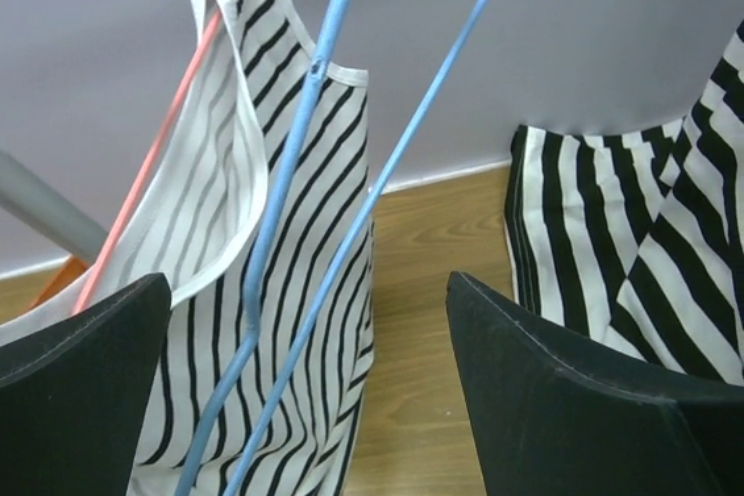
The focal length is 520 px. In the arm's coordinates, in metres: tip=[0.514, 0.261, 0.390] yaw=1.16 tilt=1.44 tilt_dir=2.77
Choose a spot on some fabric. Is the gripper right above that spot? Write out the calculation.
Fabric: at (626, 221)
Going straight down, the gripper lands at: (440, 457)
Offset right in the image ≈ 0.198 m
Offset up in the image ≈ 0.193 m
Image right, in the arm's axes = (cos(yaw), sin(yaw)) = (cos(1.16), sin(1.16)) = (0.399, 0.917)
Image up, in the arm's axes = (-sin(yaw), cos(yaw)) = (-0.917, 0.399)
Move = offset right × image right + offset up × image up = 0.198 × (0.399, 0.917) + 0.193 × (-0.917, 0.399) = (-0.098, 0.259) m
Target = tip + move = (0.514, 0.261) + (-0.098, 0.259) = (0.416, 0.520) m
Distance to move = √((-0.098)² + 0.259²) = 0.277 m
Lined up (within 0.02 m)? 0.277 ≥ 0.02, so no
